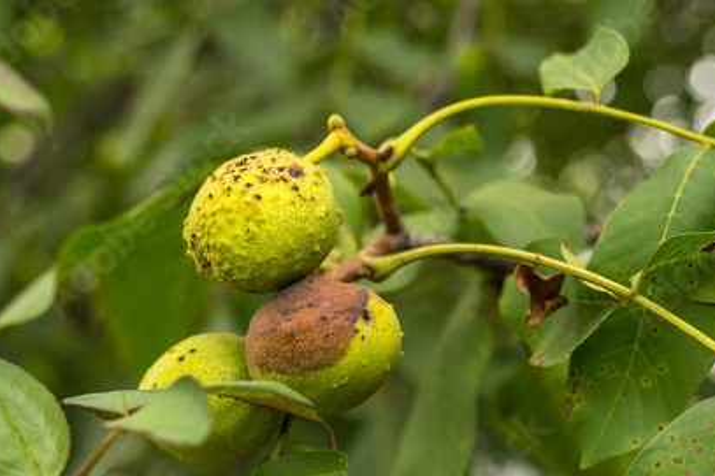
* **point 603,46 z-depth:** 16.1 in.
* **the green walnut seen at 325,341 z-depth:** 13.6 in.
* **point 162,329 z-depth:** 19.0 in.
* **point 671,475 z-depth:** 12.5 in.
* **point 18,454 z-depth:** 13.1 in.
